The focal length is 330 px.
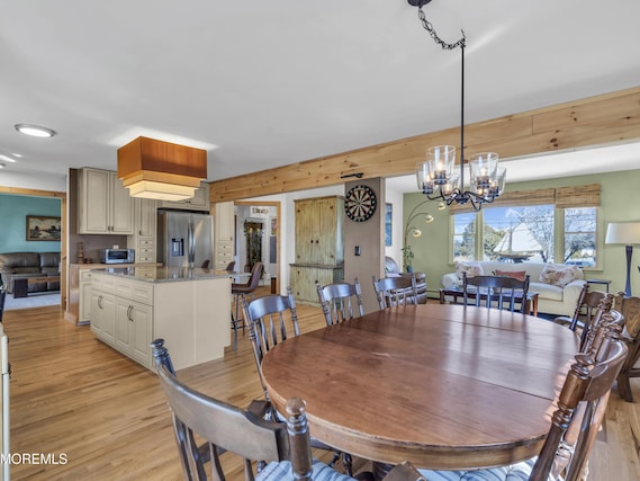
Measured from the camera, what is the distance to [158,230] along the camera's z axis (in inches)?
219

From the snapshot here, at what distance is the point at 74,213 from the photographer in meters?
4.86

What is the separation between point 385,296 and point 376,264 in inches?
42.4

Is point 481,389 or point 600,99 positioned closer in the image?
point 481,389

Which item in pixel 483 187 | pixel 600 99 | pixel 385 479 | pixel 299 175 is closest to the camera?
pixel 385 479

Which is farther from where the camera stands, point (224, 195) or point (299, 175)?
point (224, 195)

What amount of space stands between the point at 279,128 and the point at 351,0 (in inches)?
71.1

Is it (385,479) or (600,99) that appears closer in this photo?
(385,479)

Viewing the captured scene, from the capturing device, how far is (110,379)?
2.82 meters

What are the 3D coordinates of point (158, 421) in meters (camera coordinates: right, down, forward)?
(-1.07, 1.20, 2.17)

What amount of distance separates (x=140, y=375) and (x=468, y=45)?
348cm

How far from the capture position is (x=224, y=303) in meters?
3.41

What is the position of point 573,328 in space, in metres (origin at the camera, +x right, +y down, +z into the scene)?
(1.58, 0.55, 2.10)

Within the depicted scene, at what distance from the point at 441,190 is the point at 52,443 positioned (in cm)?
281

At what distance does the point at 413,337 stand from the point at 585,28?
5.89ft

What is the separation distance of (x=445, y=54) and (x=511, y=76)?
0.59 metres

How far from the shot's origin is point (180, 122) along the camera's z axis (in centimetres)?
299

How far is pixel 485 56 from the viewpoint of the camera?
197 centimetres

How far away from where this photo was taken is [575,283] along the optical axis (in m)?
5.17

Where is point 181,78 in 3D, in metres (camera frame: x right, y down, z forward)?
(-0.93, -1.09, 2.21)

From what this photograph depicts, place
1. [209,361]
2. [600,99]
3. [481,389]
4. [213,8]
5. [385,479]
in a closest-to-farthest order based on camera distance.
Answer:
[385,479] < [481,389] < [213,8] < [600,99] < [209,361]

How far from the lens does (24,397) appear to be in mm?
2464

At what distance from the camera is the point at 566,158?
462 centimetres
